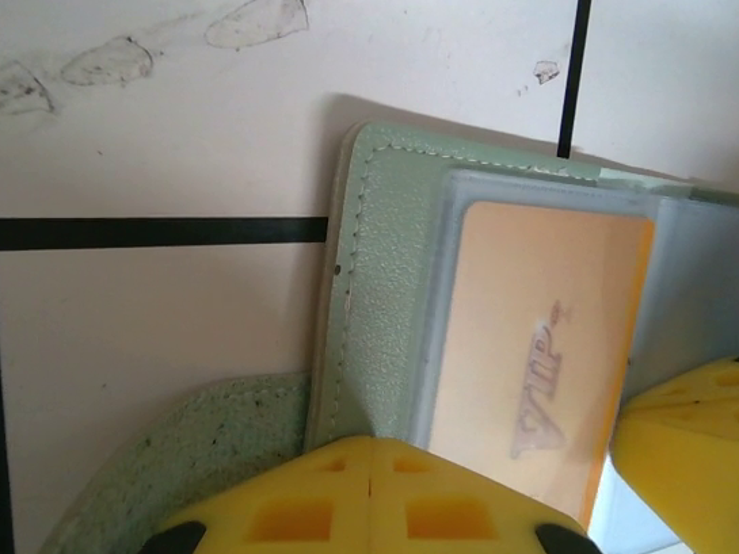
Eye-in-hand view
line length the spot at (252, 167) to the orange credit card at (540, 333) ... 66 mm
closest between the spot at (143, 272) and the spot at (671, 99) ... the spot at (143, 272)
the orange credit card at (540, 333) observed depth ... 109 mm
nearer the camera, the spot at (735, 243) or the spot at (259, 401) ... the spot at (259, 401)
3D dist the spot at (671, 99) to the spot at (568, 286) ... 54 mm
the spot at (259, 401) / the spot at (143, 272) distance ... 27 mm
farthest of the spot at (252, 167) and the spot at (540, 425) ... the spot at (540, 425)
